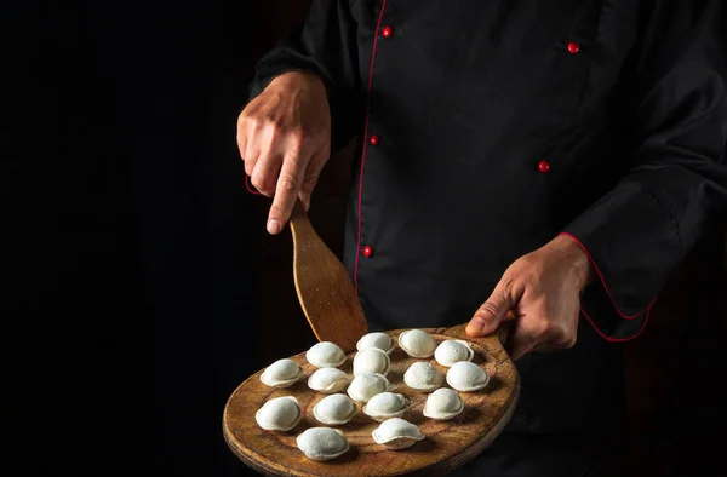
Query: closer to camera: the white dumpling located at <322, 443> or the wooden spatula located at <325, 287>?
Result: white dumpling
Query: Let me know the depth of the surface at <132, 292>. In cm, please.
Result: 161.3
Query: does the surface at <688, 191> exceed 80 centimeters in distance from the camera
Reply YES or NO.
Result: YES
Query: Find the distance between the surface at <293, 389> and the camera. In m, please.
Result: 1.210
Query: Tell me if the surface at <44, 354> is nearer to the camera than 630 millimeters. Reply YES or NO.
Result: NO
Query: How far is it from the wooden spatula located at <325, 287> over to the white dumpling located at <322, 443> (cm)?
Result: 24.0
